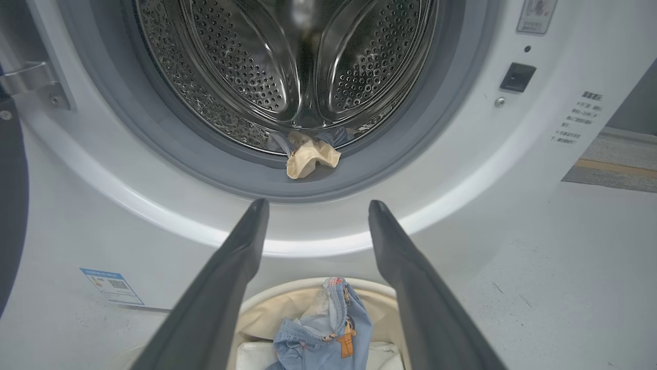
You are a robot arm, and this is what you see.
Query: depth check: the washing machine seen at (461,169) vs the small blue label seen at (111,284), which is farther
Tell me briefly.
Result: The small blue label is further away.
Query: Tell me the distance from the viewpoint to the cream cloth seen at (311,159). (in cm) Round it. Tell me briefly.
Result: 29 cm, roughly.
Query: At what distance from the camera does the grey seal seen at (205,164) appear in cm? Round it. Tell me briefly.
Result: 28 cm from the camera.
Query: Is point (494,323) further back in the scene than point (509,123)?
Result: Yep
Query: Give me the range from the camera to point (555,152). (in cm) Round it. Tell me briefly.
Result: It's about 23 cm away.
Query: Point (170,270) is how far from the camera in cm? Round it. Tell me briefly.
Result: About 37 cm.
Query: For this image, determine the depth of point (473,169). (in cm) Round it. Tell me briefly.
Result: Its depth is about 27 cm.
